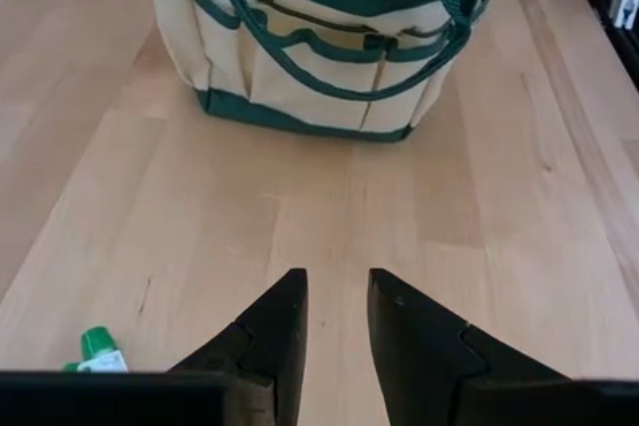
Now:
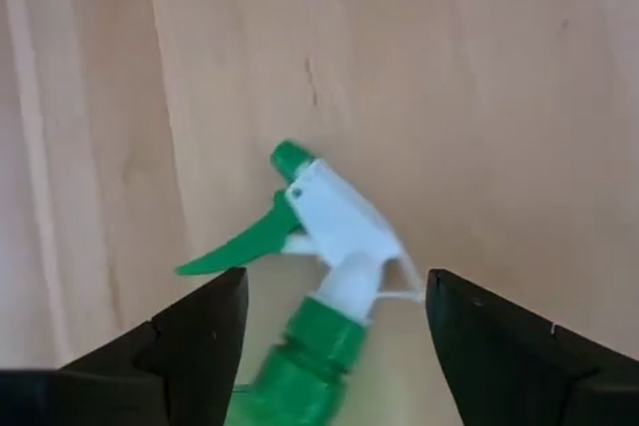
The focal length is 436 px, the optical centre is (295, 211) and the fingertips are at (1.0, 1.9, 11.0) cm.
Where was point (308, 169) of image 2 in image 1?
[107, 355]
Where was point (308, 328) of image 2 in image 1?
out of view
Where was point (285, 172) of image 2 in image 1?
[86, 350]
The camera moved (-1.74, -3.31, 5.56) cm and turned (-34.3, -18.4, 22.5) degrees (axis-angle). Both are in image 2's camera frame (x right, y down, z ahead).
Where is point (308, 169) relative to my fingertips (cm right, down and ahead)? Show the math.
Match in image 1: (107, 355)
Lens distortion: small
Without the rotation = (107, 355) rotated by (34.3, 18.4, -22.5) degrees = (274, 118)
Shift in y = 118 - 169 = -51 px
Pixels from centre = 118 - 211 = -93 px
Depth = (focal length * move down - pixels from centre * move ahead) / shift = (436 * (-3.31) - (-93) * 5.56) / (-51) = (-1443.16 - (-517.08)) / (-51) = -926.08 / (-51) = 18.2 cm
Right of the camera = (x - centre x) * depth / focal length = (308 - 295) * 18.2 / 436 = 0.5 cm
Down from the camera = (y - centre y) * depth / focal length = (169 - 211) * 18.2 / 436 = -1.8 cm
From the fingertips = (right, down, depth) - fingertips = (0.5, -1.8, 18.2) - (1.0, 1.9, 11.0) = (-0.5, -3.7, 7.2) cm
Is that point where the fingertips would close? no
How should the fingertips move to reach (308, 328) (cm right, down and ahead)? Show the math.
Match in image 1: out of view, so can't triangulate
Estimated depth ~ 15.6 cm
Right of the camera = (x - centre x) * depth / focal length = (308 - 295) * 15.6 / 436 = 0.5 cm
Down from the camera = (y - centre y) * depth / focal length = (328 - 211) * 15.6 / 436 = 4.2 cm
From the fingertips = (right, down, depth) - fingertips = (0.5, 4.2, 15.6) - (1.0, 1.9, 11.0) = (-0.5, 2.3, 4.6) cm
Is that point where the fingertips would close? no
